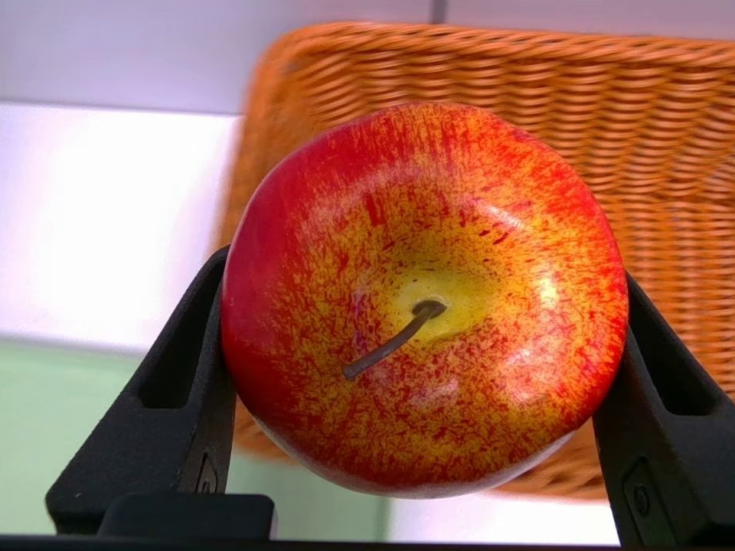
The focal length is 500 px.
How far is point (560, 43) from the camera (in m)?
0.22
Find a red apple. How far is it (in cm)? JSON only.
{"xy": [423, 209], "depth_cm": 7.3}
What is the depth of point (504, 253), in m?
0.07
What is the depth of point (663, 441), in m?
0.07
